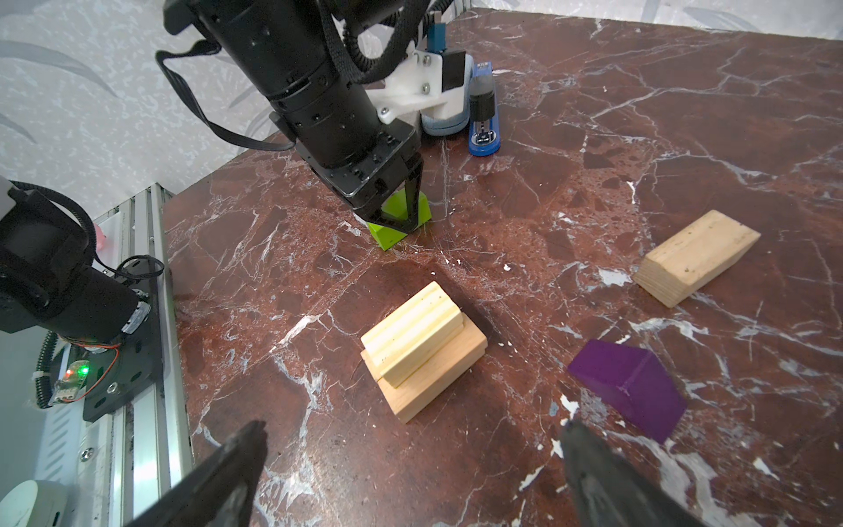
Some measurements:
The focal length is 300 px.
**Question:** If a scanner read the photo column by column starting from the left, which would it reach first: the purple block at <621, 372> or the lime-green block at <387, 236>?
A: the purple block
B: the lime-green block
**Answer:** B

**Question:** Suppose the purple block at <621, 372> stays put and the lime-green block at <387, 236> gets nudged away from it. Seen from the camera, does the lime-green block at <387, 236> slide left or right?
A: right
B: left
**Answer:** B

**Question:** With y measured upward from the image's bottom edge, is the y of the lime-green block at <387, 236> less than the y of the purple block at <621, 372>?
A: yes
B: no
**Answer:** B

